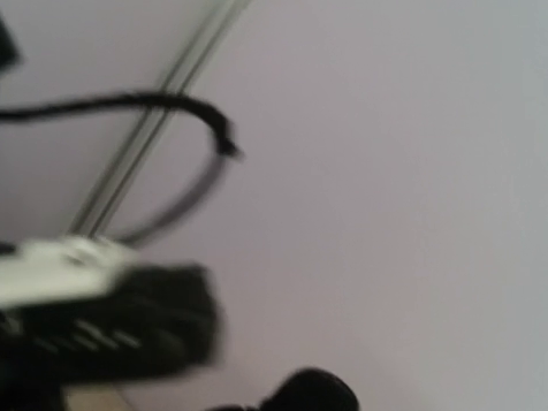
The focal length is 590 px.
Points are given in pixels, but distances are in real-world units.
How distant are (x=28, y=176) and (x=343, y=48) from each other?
402 mm

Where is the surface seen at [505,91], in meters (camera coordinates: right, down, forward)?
(0.237, -0.116, 0.574)

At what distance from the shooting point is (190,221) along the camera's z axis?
0.729 meters

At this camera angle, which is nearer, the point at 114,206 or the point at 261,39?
the point at 261,39

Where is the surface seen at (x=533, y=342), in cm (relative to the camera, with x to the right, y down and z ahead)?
(25.2, 13.2, 53.6)

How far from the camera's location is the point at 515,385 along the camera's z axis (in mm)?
539

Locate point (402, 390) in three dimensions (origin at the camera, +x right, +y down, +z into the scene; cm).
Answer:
(13.4, 19.2, 58.8)

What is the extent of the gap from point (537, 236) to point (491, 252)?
0.157 feet

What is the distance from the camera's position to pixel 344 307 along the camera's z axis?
0.627m

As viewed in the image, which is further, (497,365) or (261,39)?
(261,39)

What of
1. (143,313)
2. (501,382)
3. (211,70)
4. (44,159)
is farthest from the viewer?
(211,70)

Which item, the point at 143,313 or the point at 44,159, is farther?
the point at 44,159

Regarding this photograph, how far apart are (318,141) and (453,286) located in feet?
0.718

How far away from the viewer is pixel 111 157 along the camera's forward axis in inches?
30.02

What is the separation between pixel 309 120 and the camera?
2.198 feet

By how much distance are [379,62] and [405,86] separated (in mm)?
43

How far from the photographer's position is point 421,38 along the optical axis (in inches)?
24.33

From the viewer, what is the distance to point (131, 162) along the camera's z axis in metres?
0.761

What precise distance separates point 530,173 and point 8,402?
514mm

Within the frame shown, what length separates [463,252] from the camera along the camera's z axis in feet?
1.895

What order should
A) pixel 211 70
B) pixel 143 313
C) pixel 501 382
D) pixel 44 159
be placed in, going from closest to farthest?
pixel 143 313 → pixel 501 382 → pixel 44 159 → pixel 211 70

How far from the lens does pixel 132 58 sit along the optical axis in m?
0.683

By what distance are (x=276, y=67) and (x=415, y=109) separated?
18.0 centimetres
